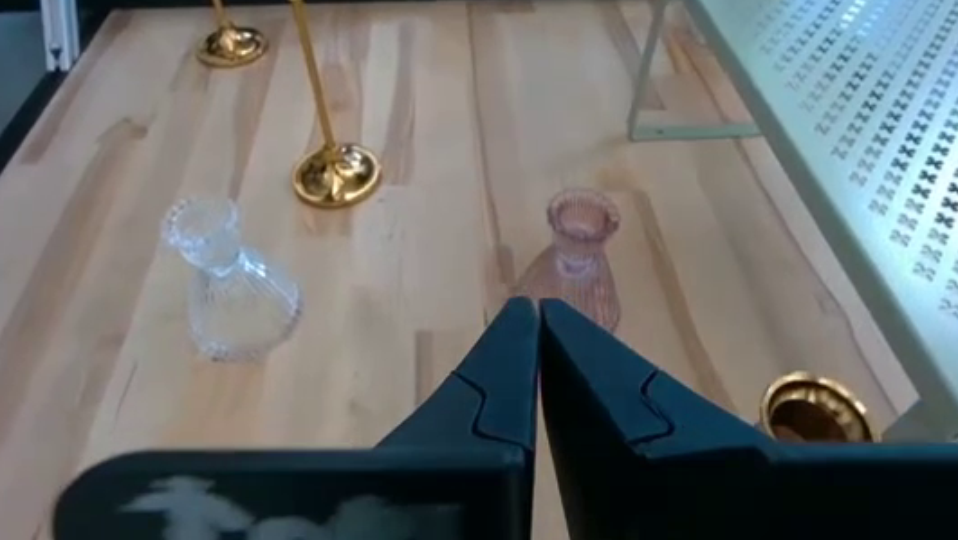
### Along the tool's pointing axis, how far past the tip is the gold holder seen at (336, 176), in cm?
32.7

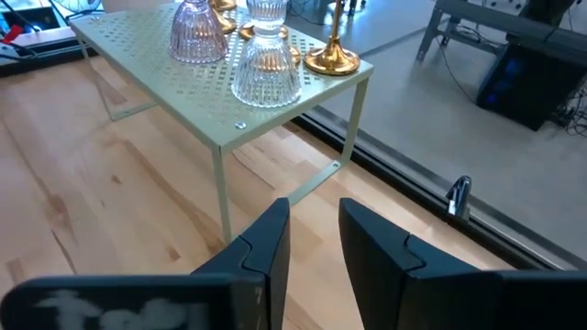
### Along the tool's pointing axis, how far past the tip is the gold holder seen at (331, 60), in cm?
25.7

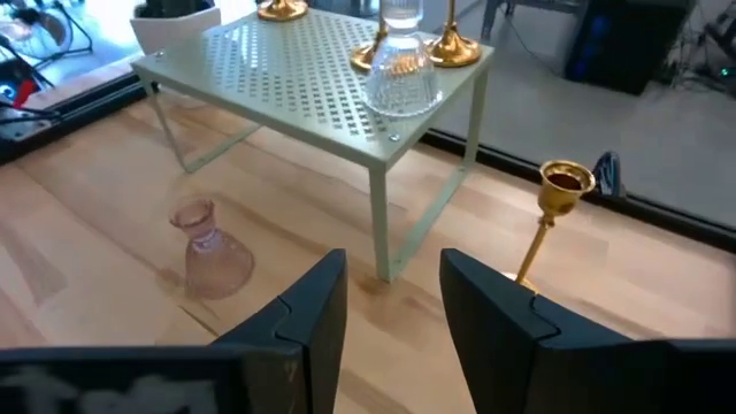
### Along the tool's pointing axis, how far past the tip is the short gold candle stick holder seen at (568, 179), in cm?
14.2

